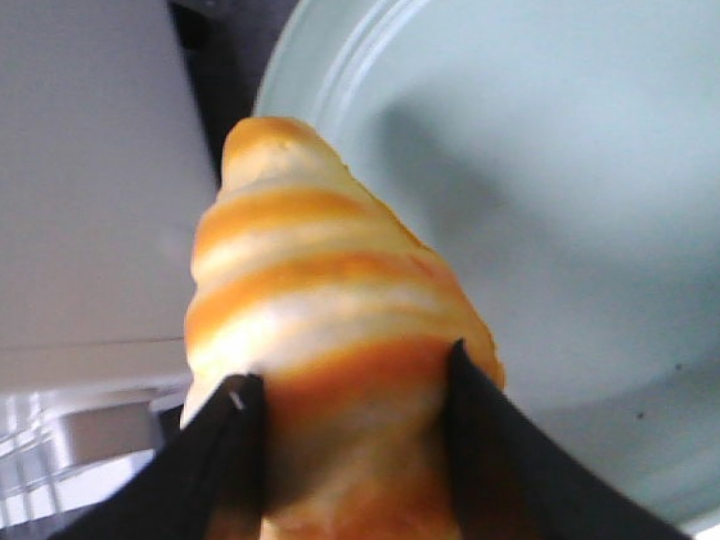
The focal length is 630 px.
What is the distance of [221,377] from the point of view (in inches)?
4.40

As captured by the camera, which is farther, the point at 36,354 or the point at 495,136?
the point at 495,136

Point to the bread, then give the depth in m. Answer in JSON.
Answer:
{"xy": [320, 340], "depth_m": 0.106}

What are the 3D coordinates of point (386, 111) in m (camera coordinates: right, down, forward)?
(0.010, -0.058, 0.231)

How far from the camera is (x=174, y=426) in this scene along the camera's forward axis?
0.261 m

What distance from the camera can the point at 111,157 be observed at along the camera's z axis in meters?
0.215

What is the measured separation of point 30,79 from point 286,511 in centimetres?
17.1

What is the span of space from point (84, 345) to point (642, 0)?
183mm

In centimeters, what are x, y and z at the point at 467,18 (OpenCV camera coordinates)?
(3.6, -8.3, 20.9)

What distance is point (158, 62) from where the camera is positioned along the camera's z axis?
25.1 cm

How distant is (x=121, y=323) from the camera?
0.193m

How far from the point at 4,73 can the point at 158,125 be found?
0.054 m

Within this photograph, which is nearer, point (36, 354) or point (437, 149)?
point (36, 354)

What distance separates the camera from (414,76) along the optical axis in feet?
0.733

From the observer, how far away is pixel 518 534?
7.5 centimetres

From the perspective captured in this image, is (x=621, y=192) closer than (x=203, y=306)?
No

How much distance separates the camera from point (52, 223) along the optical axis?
0.620 ft

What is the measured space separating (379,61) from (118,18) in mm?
106
